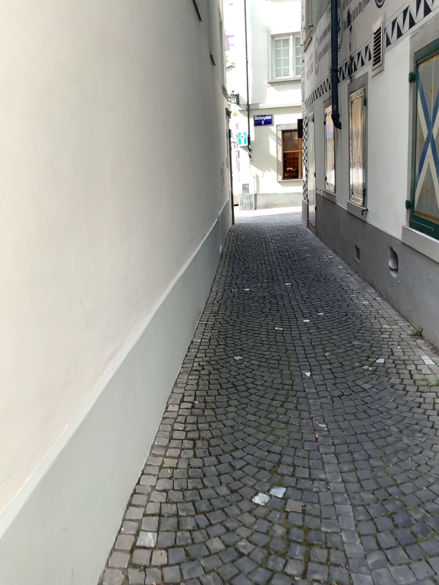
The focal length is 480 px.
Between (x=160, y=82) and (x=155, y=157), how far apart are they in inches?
24.8

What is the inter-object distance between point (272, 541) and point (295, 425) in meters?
1.00

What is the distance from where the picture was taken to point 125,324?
251cm

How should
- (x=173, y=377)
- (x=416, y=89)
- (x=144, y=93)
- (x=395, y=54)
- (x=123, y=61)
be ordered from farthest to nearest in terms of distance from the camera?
(x=395, y=54) → (x=416, y=89) → (x=173, y=377) → (x=144, y=93) → (x=123, y=61)

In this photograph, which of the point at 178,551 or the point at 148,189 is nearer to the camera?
the point at 178,551

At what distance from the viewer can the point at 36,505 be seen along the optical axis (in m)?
1.42

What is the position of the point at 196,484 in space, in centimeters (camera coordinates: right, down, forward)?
(-11, 101, 246)

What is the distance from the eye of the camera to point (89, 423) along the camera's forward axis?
1869 millimetres

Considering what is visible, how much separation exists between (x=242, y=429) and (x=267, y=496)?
0.64 metres

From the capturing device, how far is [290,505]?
91.4 inches

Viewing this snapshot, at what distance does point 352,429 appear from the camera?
294cm

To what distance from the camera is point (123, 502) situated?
2.23m

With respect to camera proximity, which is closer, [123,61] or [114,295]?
[114,295]

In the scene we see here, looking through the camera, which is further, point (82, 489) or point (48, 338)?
point (82, 489)

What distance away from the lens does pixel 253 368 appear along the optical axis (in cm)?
392

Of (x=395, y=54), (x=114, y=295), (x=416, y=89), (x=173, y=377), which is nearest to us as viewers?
(x=114, y=295)

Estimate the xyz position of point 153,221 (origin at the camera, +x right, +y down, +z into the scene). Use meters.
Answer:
(-0.43, -0.43, 3.21)

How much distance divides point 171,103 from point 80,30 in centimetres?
221

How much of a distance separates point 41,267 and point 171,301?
213cm

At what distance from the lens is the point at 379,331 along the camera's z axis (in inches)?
179

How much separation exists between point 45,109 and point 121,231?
3.07ft

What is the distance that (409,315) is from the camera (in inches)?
184

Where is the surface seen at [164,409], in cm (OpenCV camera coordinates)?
(-36, 81, 321)
